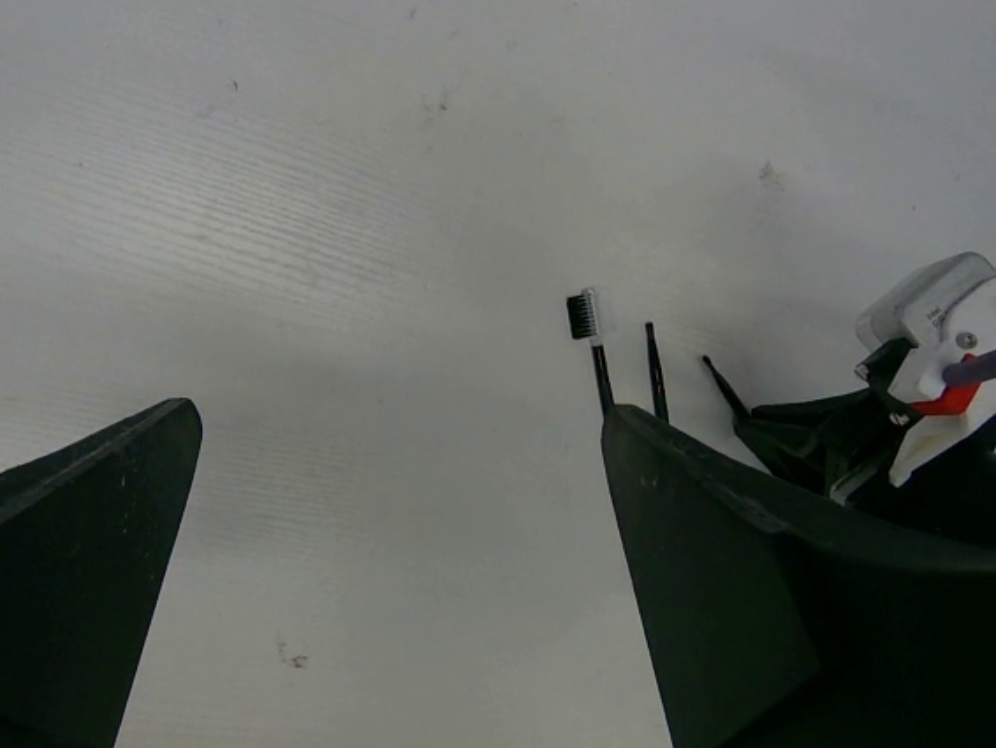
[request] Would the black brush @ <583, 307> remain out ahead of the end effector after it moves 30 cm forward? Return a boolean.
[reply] false
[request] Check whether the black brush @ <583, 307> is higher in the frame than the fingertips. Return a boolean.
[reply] true
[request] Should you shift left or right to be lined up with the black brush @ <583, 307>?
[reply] right
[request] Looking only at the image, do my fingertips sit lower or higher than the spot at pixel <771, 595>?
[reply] higher
